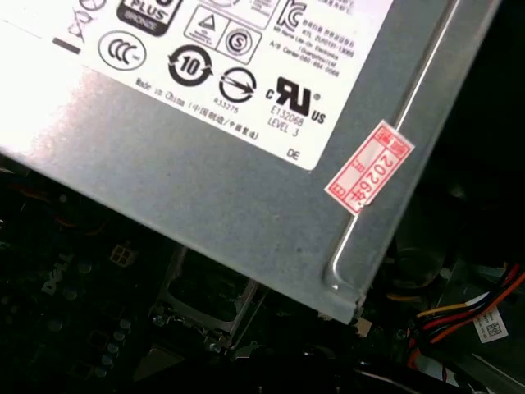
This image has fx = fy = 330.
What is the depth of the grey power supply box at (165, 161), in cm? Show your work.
Real size ≈ 6.6 cm
Edge pixels: (17, 161), (426, 161)
Apparent size = 426 - 17 = 409 px
Distance from the camera = focal length × real size / apparent size = 330 × 6.6 / 409 = 5.3 cm
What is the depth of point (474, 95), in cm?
13.8
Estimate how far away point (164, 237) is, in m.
0.192
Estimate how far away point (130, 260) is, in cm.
18.5
